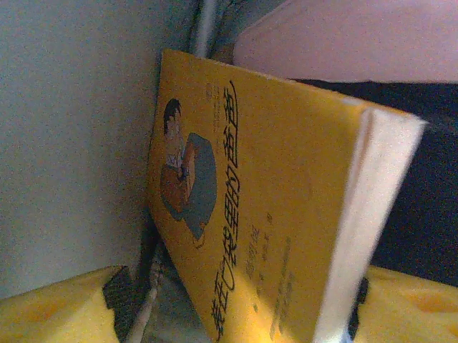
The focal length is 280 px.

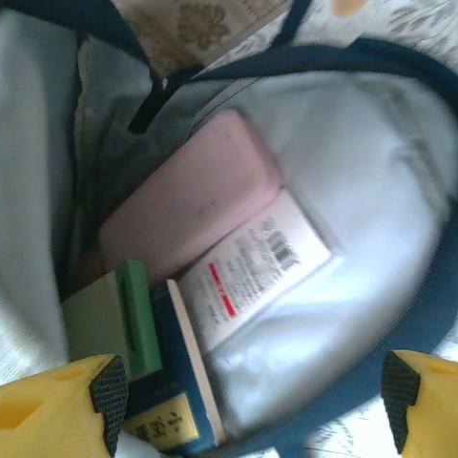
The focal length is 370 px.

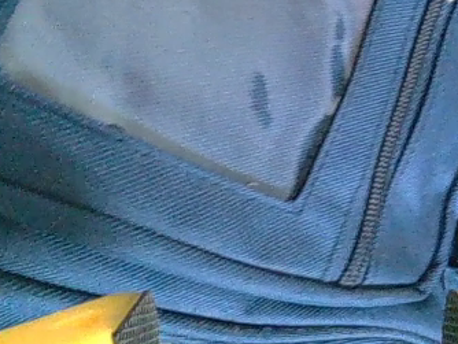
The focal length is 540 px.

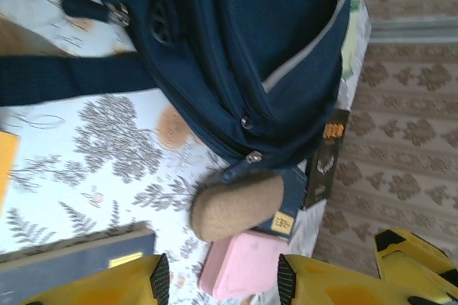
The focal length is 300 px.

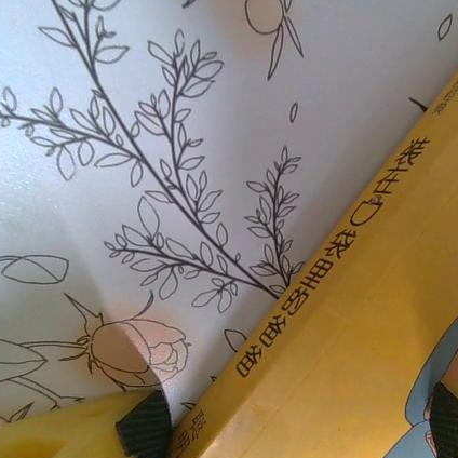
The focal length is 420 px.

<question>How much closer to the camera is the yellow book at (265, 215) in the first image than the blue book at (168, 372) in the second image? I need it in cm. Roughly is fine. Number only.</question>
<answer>17</answer>
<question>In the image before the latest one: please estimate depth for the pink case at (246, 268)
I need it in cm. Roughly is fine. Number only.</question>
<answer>39</answer>
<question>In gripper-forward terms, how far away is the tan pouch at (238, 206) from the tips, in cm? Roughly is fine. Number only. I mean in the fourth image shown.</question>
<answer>20</answer>
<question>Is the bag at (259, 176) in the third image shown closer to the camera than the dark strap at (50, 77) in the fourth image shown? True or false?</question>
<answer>true</answer>
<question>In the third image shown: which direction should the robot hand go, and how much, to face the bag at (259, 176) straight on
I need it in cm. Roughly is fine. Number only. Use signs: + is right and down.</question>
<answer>[-1, 0]</answer>
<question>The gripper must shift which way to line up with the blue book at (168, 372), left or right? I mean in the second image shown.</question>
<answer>left</answer>
